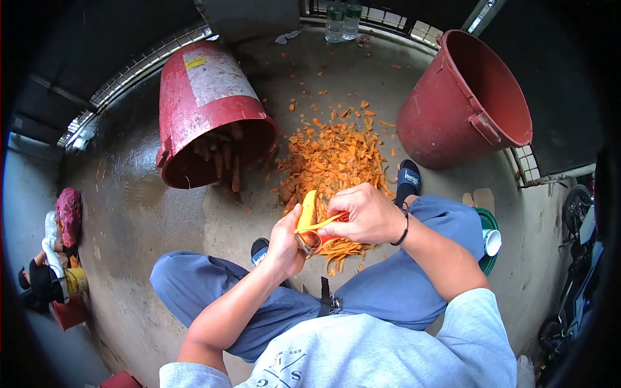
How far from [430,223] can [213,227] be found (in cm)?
83.0

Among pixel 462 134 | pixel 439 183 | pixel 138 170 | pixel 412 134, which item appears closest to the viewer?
pixel 462 134

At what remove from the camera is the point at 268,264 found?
0.310 meters

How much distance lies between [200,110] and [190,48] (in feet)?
1.269

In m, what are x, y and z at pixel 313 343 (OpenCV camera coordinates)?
(0.008, 0.212, 0.231)

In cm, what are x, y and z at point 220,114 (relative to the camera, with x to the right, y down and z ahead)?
(-24.0, -22.8, 47.8)

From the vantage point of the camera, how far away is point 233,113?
49.3cm

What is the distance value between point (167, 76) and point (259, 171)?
58.0cm

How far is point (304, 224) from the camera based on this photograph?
0.344 metres

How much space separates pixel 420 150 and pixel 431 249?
0.596m

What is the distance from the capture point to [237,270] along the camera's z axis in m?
0.476

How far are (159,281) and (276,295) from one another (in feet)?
0.938

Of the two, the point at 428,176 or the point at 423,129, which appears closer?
the point at 423,129

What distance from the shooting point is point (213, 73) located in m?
0.509

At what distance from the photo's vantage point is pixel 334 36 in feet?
2.795

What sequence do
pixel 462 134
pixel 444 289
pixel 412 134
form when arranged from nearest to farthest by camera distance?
pixel 444 289 → pixel 462 134 → pixel 412 134

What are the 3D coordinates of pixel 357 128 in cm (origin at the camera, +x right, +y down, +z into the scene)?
(22.2, -30.9, 83.4)

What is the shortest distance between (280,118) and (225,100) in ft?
1.306

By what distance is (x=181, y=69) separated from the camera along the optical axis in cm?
49.4

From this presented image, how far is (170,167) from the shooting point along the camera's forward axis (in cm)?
70.5

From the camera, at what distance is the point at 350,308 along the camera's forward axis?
40.1 cm

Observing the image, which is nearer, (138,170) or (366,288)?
(366,288)

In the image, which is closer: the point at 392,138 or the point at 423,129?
the point at 423,129
